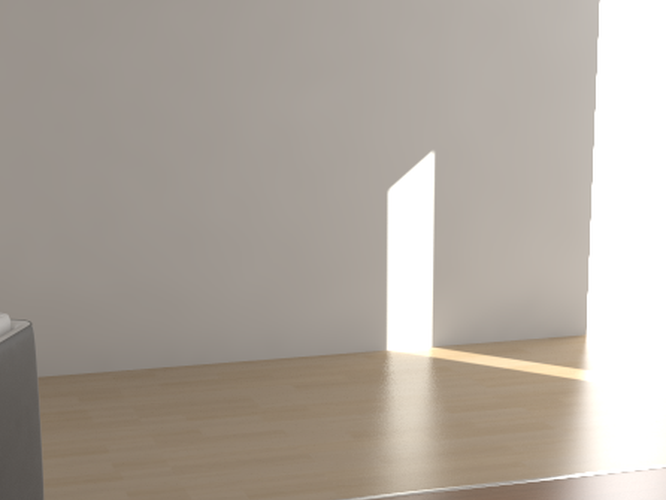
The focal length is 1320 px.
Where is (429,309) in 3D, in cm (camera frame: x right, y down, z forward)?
(46, 29, 635)

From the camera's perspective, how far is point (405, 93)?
6157 mm

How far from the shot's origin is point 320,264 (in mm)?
6147

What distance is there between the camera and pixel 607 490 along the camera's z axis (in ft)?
14.1

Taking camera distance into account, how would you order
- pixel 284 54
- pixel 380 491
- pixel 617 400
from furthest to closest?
pixel 284 54 > pixel 617 400 > pixel 380 491

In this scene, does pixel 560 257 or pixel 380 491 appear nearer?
pixel 380 491

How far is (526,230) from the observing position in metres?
6.45

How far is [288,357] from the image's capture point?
616 centimetres

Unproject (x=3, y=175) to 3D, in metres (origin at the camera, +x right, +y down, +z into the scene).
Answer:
(-1.41, -0.32, 5.65)

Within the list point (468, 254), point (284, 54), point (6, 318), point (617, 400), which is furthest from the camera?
point (468, 254)

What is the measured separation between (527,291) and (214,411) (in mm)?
1944

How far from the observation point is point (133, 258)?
5.87 meters

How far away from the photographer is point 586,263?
6.57m

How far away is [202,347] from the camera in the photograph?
19.8ft

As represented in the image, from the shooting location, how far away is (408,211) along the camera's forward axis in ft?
20.5

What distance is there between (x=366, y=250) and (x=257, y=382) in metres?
0.90

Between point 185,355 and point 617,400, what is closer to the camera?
point 617,400

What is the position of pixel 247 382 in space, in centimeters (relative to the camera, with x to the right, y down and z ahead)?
(-37, 58, 570)

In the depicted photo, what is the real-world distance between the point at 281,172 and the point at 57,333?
1237 mm

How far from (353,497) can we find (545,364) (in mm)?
2016

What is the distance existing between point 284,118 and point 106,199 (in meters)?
0.88

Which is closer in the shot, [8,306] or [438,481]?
[438,481]

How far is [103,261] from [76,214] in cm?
24
